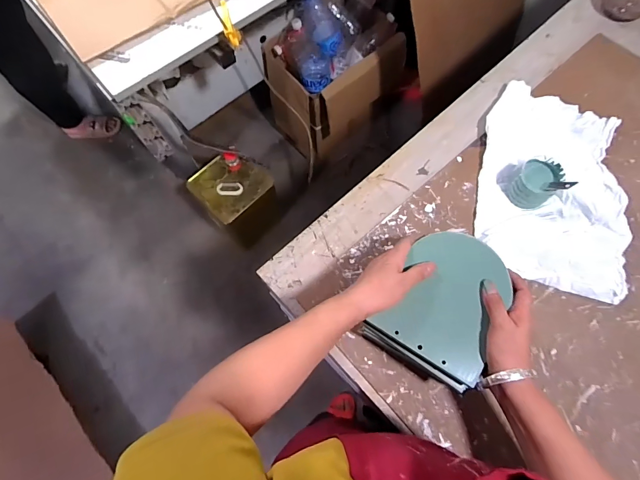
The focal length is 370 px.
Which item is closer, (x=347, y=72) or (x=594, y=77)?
(x=594, y=77)

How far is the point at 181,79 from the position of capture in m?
1.220

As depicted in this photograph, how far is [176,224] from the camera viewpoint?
5.272ft

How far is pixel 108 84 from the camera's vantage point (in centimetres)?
78.0

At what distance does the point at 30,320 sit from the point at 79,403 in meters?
0.377

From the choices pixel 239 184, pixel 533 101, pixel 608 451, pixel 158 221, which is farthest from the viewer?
pixel 158 221

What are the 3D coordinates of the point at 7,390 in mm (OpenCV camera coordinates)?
(-1148, 553, 1340)

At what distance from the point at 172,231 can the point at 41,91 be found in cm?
75.8

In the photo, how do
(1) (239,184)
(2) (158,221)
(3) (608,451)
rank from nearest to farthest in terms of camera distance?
(3) (608,451) → (1) (239,184) → (2) (158,221)

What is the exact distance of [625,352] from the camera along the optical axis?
521 mm

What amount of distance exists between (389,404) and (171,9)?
937 mm

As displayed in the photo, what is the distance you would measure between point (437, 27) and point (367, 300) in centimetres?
104.0

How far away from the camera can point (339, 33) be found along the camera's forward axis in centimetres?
129.9

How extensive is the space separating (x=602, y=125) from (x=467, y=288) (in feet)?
1.489

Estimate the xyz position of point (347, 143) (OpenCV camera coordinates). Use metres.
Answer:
(0.120, -0.417, 1.577)

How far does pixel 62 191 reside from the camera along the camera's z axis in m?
1.709

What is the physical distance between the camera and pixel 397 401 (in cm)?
51.2

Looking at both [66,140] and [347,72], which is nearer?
[347,72]

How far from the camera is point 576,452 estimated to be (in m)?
0.366

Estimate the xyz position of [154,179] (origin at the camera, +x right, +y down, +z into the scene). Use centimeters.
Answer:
(-78.1, -28.6, 172.1)

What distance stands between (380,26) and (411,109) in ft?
1.432

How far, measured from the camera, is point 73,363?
146.0cm

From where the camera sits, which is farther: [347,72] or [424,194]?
[347,72]
